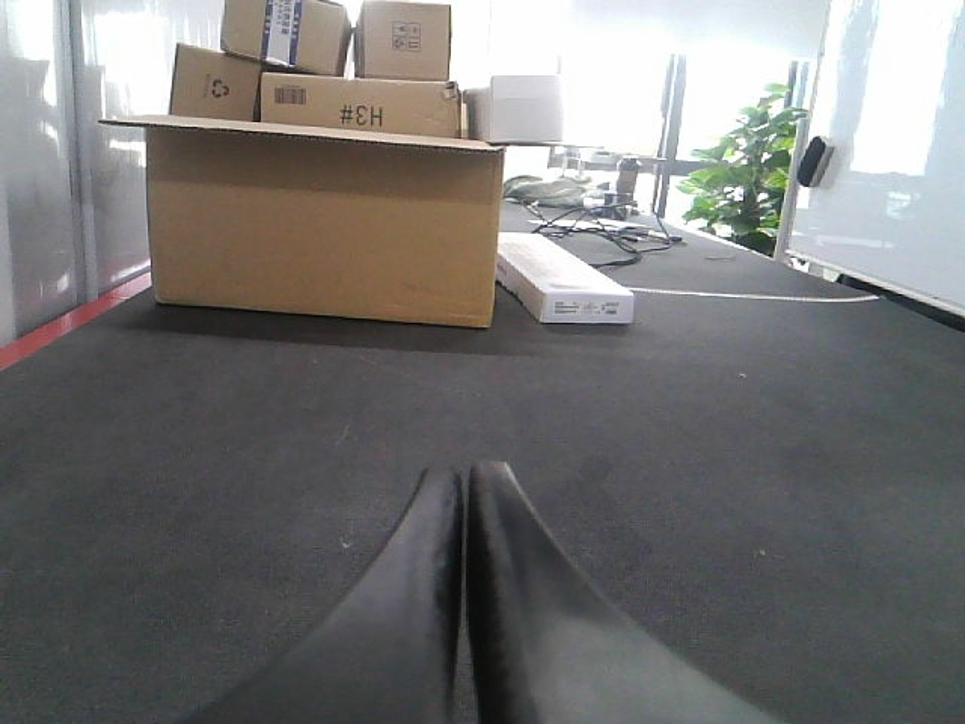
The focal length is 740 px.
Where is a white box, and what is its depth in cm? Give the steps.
Location: (520, 106)
Edge pixels: (513, 76), (513, 142)
Apparent span = 142 - 76 = 66 px
Real span ≈ 7.3 cm
Depth = focal length · real span / apparent span = 740 · 7.3 / 66 = 81.8 cm
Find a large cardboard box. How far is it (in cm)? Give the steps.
Location: (273, 217)
Edge pixels: (148, 207), (496, 234)
Apparent span = √((496 - 148)² + (234 - 207)²) = 349 px
Real span ≈ 44.0 cm
Depth = focal length · real span / apparent span = 740 · 44.0 / 349 = 93.3 cm
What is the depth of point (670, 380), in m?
0.838
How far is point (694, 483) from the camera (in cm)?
58.9
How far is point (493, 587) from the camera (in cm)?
8.2
